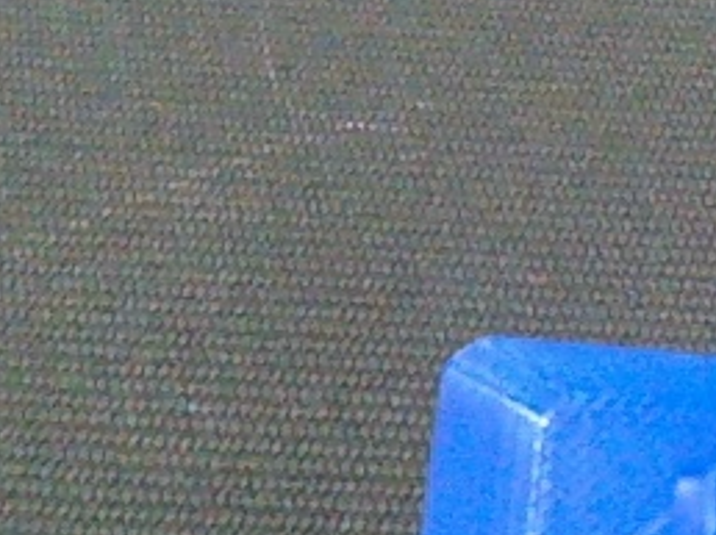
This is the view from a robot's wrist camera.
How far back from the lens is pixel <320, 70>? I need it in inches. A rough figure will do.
approximately 7in
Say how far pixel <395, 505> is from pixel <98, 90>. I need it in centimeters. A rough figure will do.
approximately 8cm
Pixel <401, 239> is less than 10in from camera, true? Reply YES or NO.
YES
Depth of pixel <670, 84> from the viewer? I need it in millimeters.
approximately 167mm
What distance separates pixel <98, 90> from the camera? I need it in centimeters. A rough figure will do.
approximately 18cm
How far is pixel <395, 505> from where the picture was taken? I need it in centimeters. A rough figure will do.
approximately 13cm
